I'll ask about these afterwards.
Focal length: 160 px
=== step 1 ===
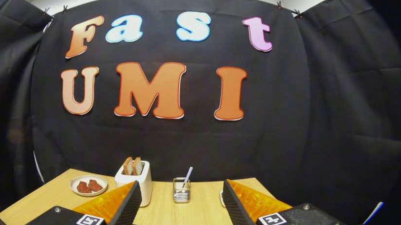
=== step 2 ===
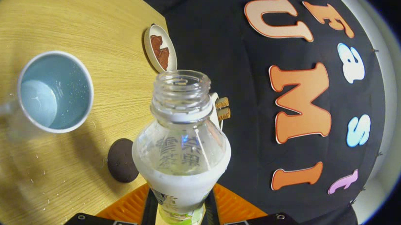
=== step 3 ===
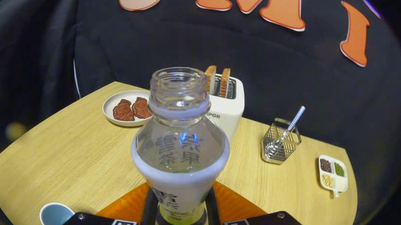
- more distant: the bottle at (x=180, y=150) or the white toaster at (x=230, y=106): The white toaster.
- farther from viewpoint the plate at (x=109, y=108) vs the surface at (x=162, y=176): The plate at (x=109, y=108).
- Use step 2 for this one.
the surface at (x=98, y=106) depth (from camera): 26.7 cm.
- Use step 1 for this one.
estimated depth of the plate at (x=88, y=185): 54.9 cm.
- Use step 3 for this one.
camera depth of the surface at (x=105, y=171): 28.6 cm.
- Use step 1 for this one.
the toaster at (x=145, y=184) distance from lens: 49.6 cm.
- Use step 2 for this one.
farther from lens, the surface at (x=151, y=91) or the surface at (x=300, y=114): The surface at (x=300, y=114).
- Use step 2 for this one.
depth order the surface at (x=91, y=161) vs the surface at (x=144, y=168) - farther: The surface at (x=91, y=161).
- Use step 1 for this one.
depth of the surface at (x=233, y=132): 79.3 cm.
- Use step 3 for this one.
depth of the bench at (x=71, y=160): 28.2 cm.
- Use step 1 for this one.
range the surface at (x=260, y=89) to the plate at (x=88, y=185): 105.2 cm.
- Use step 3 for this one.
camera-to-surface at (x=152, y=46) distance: 57.1 cm.
